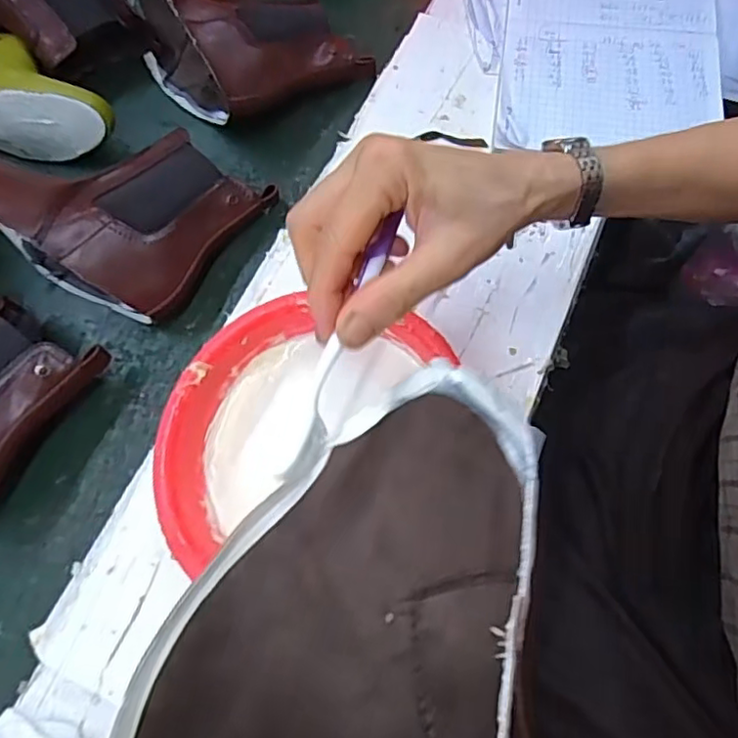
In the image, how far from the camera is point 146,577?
46.3 centimetres

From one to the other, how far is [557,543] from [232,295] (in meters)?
0.331

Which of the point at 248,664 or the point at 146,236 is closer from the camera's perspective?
the point at 248,664

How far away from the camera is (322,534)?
0.928 ft

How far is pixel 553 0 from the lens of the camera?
540mm

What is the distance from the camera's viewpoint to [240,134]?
0.582m

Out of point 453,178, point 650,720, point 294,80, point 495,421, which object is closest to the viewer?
point 495,421

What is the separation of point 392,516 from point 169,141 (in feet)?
1.356

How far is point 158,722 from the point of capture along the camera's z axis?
22.7cm

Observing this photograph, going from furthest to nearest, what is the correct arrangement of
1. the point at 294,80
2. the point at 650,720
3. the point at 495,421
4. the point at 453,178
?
the point at 294,80 → the point at 650,720 → the point at 453,178 → the point at 495,421

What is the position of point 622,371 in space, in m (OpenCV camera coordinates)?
(0.206, 0.000, 0.484)

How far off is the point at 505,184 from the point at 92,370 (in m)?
0.377

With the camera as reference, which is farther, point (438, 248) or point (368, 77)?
point (368, 77)

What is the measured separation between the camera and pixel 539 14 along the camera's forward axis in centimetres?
53.6

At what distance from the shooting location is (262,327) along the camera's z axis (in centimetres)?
43.1

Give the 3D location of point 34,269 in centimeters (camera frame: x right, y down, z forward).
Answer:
(-29.0, -9.7, 58.4)

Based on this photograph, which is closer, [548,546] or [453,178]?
[453,178]

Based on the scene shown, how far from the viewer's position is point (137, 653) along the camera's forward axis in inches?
17.92

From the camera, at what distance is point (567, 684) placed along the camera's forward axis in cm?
46.0

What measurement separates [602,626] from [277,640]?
0.299m

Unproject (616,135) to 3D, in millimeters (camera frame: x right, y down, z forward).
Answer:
(224, -211, 502)

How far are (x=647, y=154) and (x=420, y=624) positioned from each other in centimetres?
25.4

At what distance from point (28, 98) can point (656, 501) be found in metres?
0.593
